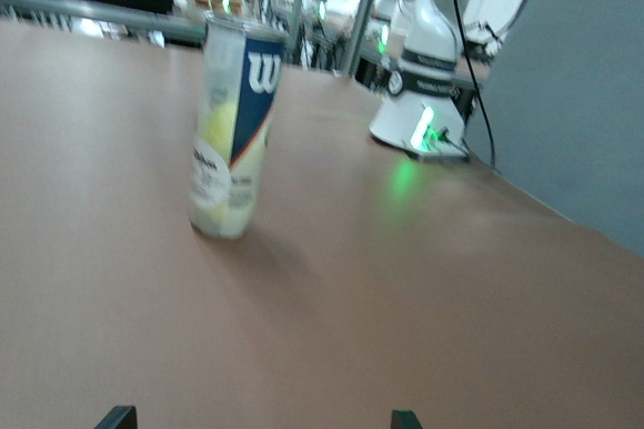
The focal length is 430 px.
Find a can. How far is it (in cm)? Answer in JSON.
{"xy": [242, 49], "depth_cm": 36.7}
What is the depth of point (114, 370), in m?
0.310
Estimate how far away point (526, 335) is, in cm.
45.1
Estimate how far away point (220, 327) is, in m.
0.369
